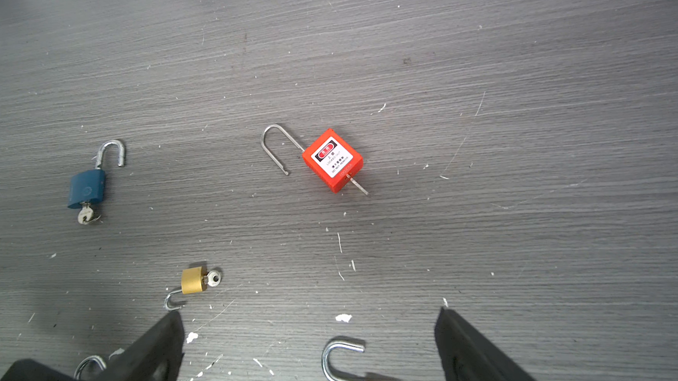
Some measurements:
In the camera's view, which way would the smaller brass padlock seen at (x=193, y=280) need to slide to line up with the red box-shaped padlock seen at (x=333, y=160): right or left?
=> right
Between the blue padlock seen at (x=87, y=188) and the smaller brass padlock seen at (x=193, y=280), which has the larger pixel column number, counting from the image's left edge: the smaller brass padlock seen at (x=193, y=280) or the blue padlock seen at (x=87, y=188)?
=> the smaller brass padlock
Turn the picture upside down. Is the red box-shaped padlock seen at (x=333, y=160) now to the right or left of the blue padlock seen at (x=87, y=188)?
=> left
